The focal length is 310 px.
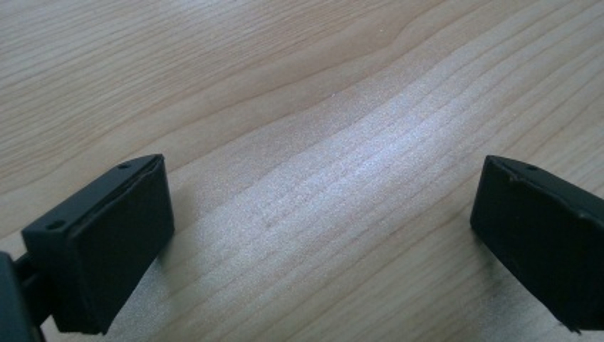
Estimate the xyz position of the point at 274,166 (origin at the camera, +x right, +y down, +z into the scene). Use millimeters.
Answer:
(-9, -2, 105)

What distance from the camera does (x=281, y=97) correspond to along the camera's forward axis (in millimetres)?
115

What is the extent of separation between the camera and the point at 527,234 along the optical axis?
0.231ft

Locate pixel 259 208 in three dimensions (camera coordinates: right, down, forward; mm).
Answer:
(-13, 12, 99)

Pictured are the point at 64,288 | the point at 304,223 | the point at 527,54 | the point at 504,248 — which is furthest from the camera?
the point at 527,54

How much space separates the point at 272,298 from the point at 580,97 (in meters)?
0.134

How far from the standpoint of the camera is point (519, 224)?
0.073 m

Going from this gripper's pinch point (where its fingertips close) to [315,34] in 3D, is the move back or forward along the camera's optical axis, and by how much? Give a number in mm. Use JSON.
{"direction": "forward", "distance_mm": 20}

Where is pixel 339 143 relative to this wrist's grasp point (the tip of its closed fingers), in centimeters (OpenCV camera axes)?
(0.8, -0.5, 0.0)

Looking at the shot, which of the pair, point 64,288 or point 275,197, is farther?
point 275,197

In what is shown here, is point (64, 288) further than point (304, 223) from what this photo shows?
No

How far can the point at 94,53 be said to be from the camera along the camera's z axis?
0.402ft

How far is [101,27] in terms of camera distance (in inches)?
5.03

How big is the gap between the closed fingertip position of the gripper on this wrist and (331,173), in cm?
0.8

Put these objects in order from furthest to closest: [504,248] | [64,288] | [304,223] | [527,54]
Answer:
[527,54] → [304,223] → [504,248] → [64,288]

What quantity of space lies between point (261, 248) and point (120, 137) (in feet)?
0.211

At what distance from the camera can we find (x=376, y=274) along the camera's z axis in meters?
0.092

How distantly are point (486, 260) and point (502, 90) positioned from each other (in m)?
0.066

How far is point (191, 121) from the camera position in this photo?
0.364ft

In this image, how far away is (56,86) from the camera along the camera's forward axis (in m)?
0.117

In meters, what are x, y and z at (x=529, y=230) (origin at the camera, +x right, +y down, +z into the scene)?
(0.052, 0.013, 0.070)

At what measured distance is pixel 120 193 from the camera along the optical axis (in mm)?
66

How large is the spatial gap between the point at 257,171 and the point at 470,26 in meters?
0.110

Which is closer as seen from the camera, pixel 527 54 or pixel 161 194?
pixel 161 194

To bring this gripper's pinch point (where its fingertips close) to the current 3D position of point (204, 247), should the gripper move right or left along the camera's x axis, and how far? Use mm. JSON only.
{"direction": "left", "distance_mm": 35}

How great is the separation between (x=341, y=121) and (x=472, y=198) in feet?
0.166

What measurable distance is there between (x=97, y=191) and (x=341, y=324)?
70 mm
